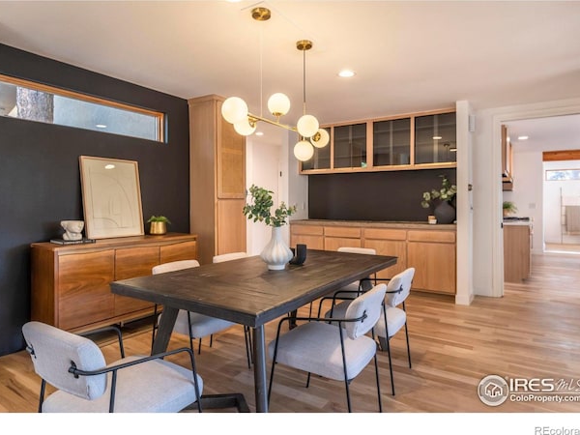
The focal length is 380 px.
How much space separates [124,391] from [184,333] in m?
0.87

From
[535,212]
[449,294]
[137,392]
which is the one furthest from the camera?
[535,212]

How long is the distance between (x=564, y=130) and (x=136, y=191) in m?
6.41

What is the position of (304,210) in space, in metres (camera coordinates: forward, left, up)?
(6.06, -0.22, 0.12)

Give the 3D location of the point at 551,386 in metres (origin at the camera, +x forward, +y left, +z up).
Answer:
(2.37, -1.64, -1.06)

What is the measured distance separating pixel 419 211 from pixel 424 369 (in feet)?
9.89

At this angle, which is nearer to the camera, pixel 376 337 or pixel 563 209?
pixel 376 337

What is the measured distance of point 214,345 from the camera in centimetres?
308

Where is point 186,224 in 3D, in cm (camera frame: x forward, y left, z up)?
(439, 121, -8)

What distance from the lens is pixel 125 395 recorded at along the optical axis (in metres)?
1.46

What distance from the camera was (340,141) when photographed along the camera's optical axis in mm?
5459

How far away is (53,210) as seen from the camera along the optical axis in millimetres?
3170

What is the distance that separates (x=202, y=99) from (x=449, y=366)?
3.52 m

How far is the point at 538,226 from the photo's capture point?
8167 mm

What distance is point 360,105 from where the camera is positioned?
453 centimetres

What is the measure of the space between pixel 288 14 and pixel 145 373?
219 centimetres

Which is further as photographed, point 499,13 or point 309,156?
point 309,156

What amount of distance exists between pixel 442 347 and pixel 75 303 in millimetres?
2914

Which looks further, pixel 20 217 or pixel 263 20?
pixel 20 217

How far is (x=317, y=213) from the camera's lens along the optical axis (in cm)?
611

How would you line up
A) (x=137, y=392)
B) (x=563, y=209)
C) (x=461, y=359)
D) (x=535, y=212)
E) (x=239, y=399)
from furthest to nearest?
(x=563, y=209)
(x=535, y=212)
(x=461, y=359)
(x=239, y=399)
(x=137, y=392)

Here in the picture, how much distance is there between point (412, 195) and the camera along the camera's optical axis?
530 cm

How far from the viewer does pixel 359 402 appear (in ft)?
7.12
